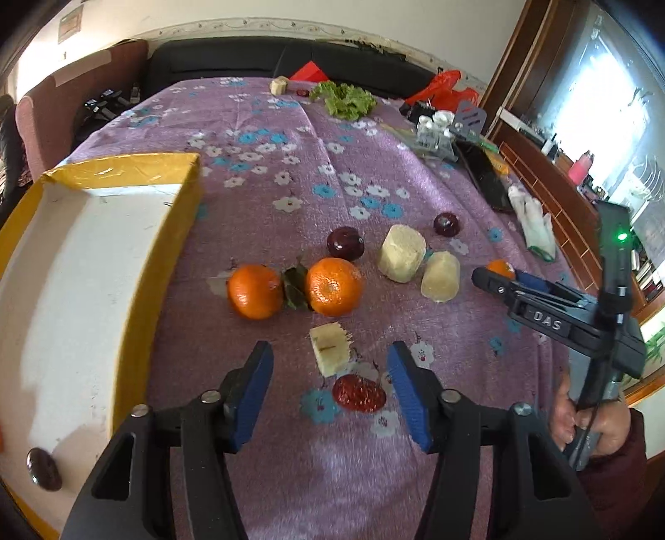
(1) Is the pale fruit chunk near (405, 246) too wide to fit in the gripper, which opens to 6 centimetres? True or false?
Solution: false
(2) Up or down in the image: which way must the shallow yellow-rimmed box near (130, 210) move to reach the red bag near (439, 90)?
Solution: up
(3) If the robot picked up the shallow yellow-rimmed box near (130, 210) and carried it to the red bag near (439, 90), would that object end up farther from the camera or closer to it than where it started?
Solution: farther
